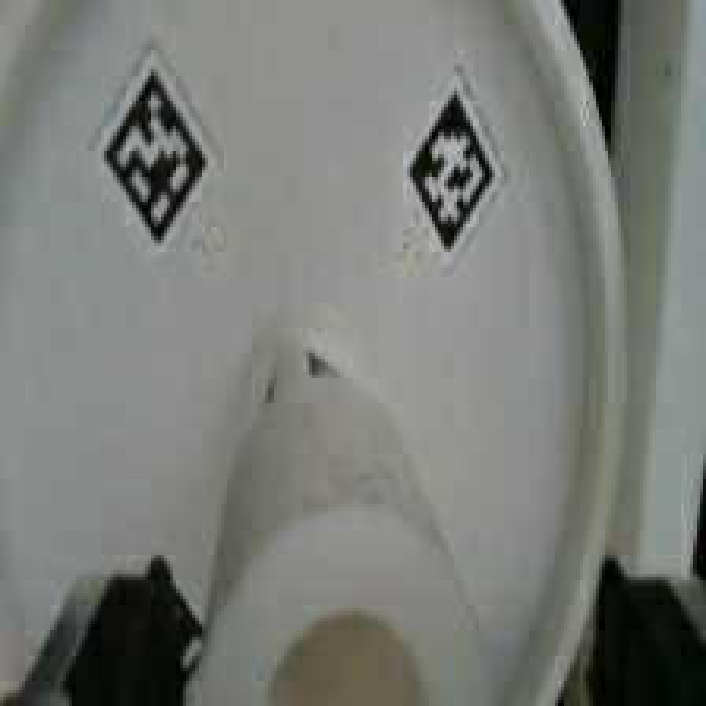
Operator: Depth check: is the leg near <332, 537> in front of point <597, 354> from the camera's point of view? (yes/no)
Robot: Yes
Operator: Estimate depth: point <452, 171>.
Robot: ~163 millimetres
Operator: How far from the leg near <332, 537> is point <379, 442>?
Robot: ~22 millimetres
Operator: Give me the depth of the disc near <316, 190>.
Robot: ~157 millimetres
